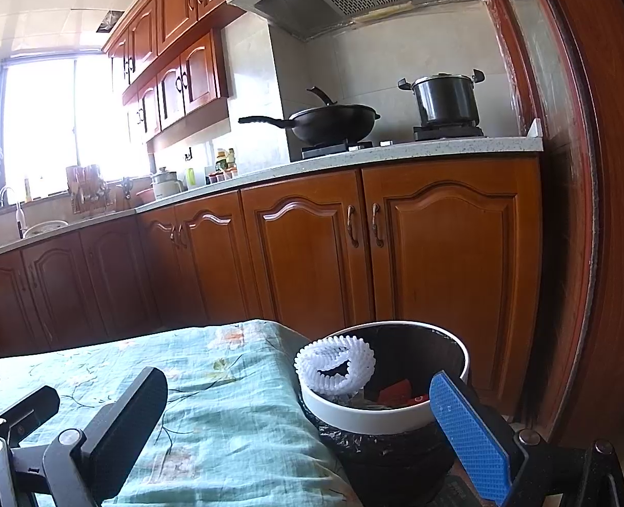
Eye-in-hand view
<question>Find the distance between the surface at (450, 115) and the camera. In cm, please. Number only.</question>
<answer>80</answer>
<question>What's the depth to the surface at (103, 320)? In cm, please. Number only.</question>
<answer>141</answer>
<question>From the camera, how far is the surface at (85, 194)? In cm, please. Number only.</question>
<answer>159</answer>
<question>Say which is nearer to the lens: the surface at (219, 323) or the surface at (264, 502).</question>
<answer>surface at (264, 502)</answer>
